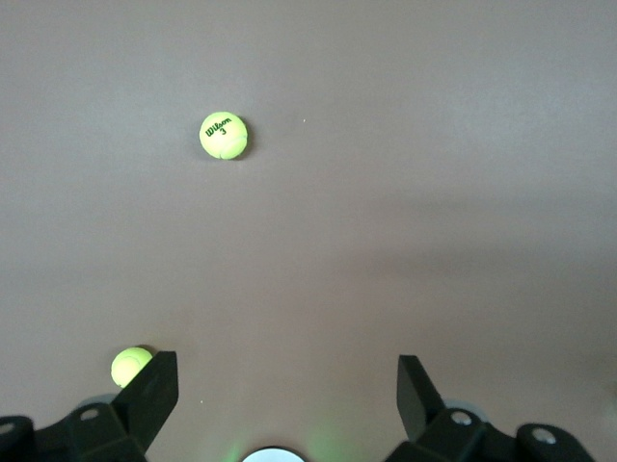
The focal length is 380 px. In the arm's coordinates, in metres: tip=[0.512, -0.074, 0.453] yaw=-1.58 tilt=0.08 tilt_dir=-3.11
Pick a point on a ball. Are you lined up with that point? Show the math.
Ball: at (224, 135)
Spot straight below the gripper: (304, 225)
Gap right in the image ≈ -0.110 m
Gap up in the image ≈ 0.140 m
Image right, in the arm's axes = (cos(yaw), sin(yaw)) = (cos(-1.58), sin(-1.58)) = (-0.009, -1.000)
Image up, in the arm's axes = (-sin(yaw), cos(yaw)) = (1.000, -0.009)
Move = gap right × image right + gap up × image up = -0.110 × (-0.009, -1.000) + 0.140 × (1.000, -0.009) = (0.141, 0.109) m
Goal = tip + move = (0.512, -0.074) + (0.141, 0.109) = (0.653, 0.035) m
Distance to move = √(0.141² + 0.109²) = 0.178 m
Lined up (within 0.02 m)? 0.178 ≥ 0.02, so no
